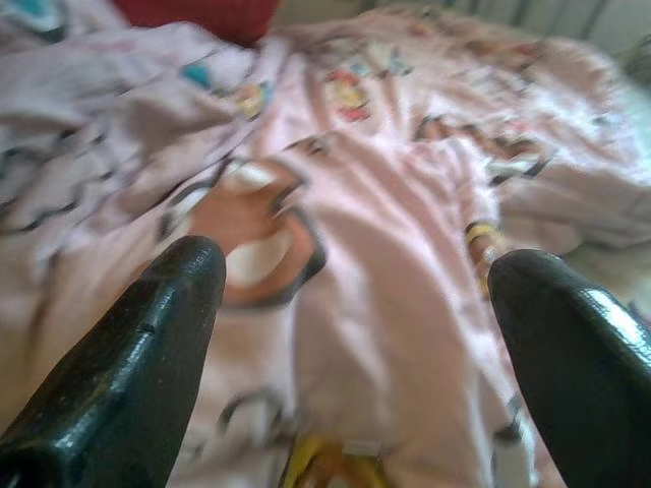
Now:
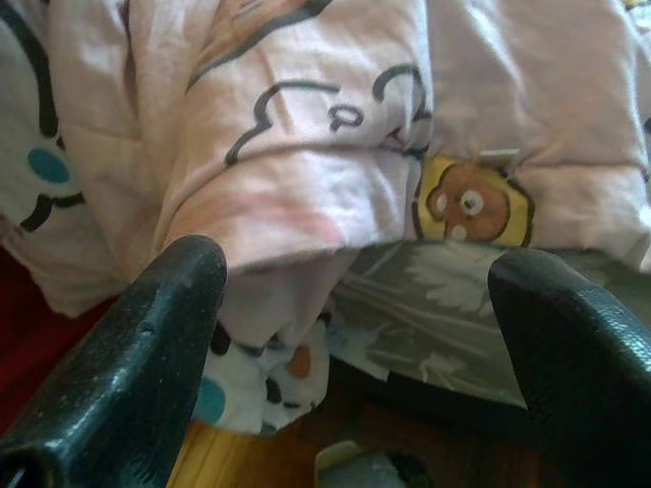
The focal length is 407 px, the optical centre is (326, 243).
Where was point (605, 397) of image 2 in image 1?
on the gripper
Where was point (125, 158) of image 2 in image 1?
[11, 401]
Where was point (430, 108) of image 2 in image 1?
[290, 414]
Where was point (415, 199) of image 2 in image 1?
[280, 485]
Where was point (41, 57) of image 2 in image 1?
out of view
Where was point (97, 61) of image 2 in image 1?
[9, 309]
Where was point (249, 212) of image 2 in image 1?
out of view
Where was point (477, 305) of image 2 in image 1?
out of view
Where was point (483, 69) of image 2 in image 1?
[348, 372]
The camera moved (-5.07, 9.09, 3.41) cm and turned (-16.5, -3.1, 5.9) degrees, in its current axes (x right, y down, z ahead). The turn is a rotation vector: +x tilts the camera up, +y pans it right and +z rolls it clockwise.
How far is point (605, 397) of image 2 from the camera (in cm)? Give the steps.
Same point in image 1: it moves with the camera, so can't triangulate
Depth ≈ 6.1 cm
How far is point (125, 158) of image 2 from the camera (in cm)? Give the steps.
Same point in image 1: (11, 401)
Lens distortion: small
Without the rotation = (11, 401) rotated by (16.5, 3.1, -5.9) degrees = (76, 300)
Shift in y = 300 - 158 = 142 px
Pixels from centre = 300 - 243 = 57 px
Depth = (focal length × move down - pixels from centre × move ahead) / shift = (407 × 9.09 - 57 × 3.41) / 142 = (3699.63 - 194.37) / 142 = 3505.26 / 142 = 24.7 cm
